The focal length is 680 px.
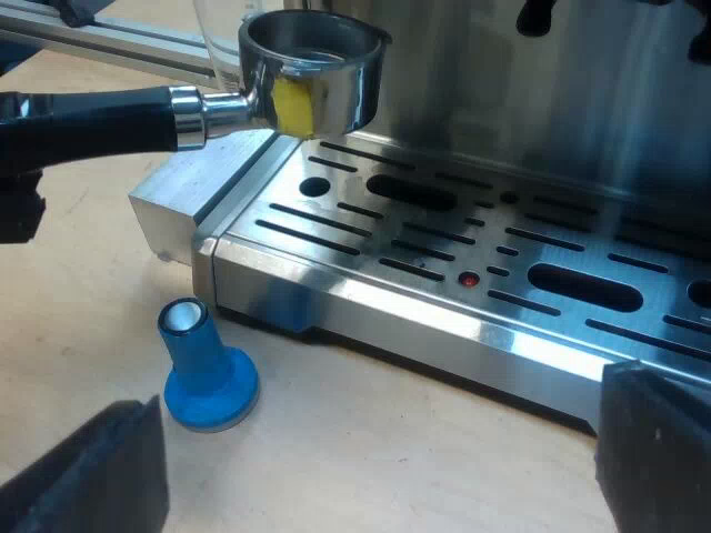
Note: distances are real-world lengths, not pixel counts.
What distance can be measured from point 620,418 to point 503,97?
12.00 inches

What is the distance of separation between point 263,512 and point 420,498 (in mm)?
77

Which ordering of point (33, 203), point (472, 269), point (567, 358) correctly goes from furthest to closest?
point (472, 269)
point (567, 358)
point (33, 203)

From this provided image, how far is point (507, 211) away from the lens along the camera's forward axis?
38.5cm

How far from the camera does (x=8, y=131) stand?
247 mm

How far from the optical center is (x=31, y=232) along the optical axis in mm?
269

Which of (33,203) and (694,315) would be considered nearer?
(33,203)

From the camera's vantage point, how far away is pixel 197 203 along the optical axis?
41.4cm

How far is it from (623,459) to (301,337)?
1.029 feet

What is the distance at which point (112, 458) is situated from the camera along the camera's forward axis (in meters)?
0.086

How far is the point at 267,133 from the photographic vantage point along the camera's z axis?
45.9cm

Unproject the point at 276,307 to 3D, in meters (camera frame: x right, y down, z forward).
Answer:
(-0.050, 0.016, 0.381)

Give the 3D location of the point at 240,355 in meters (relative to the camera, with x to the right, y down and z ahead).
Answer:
(-0.070, 0.043, 0.380)

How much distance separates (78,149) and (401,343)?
0.590ft

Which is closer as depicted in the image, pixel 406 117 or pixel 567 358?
pixel 567 358

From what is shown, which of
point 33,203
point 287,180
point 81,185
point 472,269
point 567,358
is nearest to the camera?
point 33,203

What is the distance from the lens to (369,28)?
29.3 centimetres

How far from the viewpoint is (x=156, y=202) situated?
416mm

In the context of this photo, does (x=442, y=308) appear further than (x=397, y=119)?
No

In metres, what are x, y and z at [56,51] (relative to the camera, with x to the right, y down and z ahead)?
(-0.299, -0.220, 0.662)

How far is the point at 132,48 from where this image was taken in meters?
0.612

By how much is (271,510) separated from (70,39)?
0.514m

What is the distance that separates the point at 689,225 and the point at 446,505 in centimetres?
19.7
